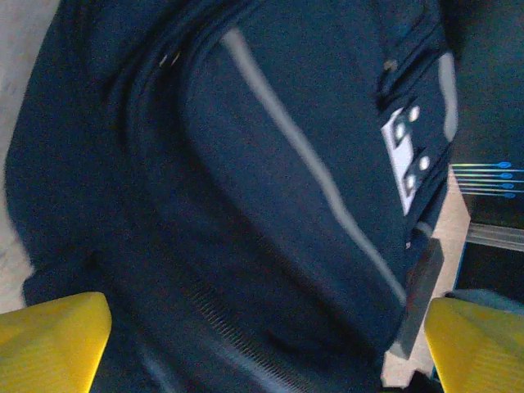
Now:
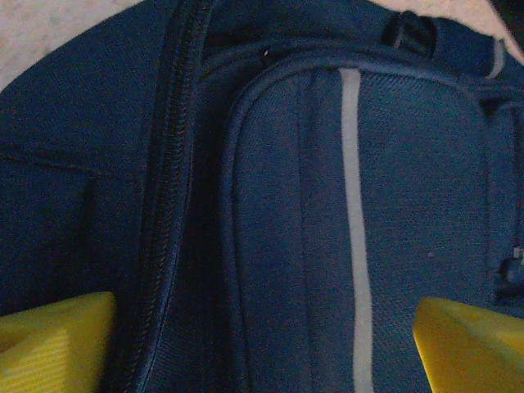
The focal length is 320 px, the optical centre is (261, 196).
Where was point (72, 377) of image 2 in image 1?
on the gripper
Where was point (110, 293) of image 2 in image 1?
on the gripper
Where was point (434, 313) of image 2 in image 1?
on the gripper
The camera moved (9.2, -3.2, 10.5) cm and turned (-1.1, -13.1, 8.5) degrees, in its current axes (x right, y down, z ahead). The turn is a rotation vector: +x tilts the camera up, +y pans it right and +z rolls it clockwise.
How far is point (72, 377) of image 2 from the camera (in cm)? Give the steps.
Same point in image 1: it moves with the camera, so can't triangulate
Estimated depth ~ 7.3 cm
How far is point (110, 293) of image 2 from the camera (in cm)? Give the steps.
Same point in image 1: it moves with the camera, so can't triangulate
Estimated depth ~ 9.0 cm
